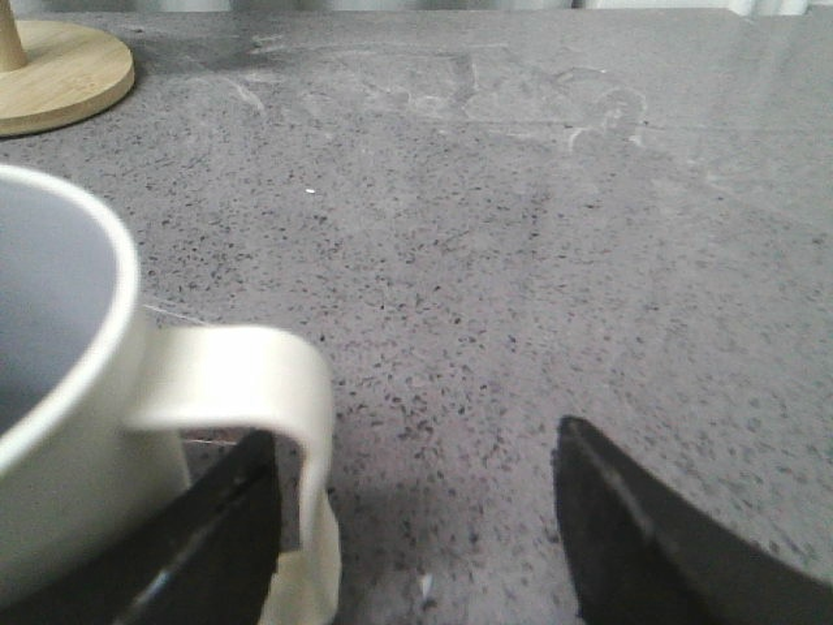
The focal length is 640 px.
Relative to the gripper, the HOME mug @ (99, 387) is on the left.
